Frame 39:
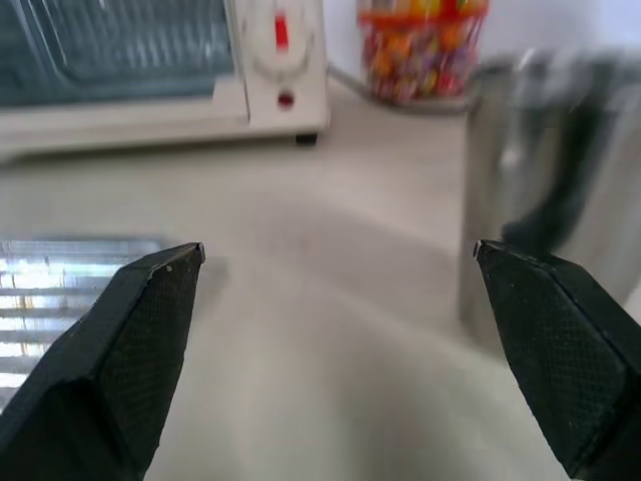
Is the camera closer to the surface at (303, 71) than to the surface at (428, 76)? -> Yep
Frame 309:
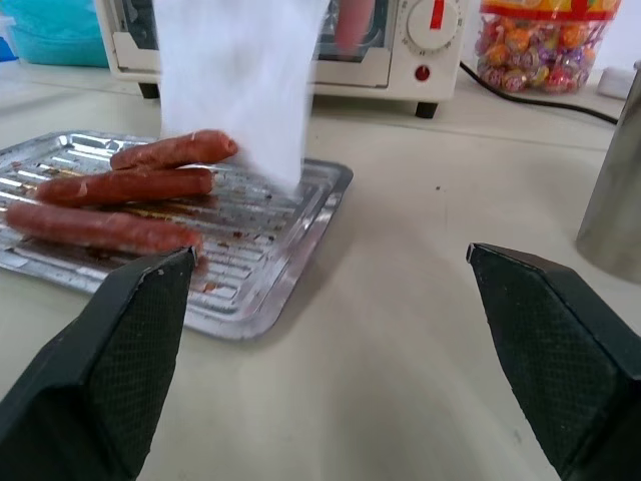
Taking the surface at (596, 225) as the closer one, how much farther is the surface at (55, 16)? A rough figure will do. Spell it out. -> Thirty-two centimetres
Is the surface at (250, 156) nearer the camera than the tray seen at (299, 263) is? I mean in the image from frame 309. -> Nope
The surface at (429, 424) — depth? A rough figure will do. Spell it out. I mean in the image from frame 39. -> Eleven centimetres
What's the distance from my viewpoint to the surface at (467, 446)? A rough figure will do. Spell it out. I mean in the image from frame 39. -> Ten centimetres
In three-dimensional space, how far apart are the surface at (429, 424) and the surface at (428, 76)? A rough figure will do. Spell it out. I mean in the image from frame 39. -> Thirty-eight centimetres
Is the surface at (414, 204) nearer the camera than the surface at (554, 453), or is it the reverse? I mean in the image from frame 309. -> The surface at (554, 453)
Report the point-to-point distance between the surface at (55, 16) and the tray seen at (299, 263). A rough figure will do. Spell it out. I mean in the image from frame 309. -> Fifty-six centimetres
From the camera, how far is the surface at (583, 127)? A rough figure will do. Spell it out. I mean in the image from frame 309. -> Thirty-five centimetres
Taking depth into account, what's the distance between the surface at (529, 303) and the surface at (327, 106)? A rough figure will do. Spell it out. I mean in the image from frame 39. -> Twenty-five centimetres
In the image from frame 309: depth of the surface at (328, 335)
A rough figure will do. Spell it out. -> Fifteen centimetres
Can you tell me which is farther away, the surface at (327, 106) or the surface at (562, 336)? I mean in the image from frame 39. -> The surface at (327, 106)
